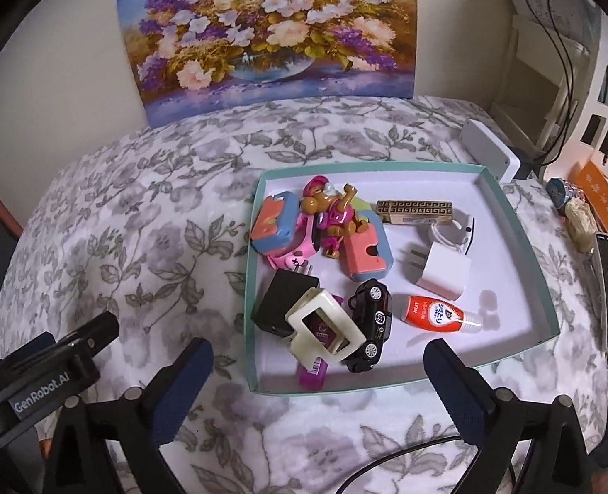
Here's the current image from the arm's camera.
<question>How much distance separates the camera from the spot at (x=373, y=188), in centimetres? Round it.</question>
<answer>approx. 29 centimetres</answer>
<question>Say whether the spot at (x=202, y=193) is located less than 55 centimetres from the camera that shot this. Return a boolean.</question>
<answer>true</answer>
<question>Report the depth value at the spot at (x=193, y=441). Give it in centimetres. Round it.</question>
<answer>approx. 16 centimetres</answer>
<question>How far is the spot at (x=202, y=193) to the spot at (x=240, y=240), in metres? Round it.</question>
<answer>approx. 0.11 metres</answer>
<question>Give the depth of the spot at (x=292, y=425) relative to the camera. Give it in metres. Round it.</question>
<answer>approx. 0.17 metres</answer>
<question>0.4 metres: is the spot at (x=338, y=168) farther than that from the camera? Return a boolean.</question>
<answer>false</answer>
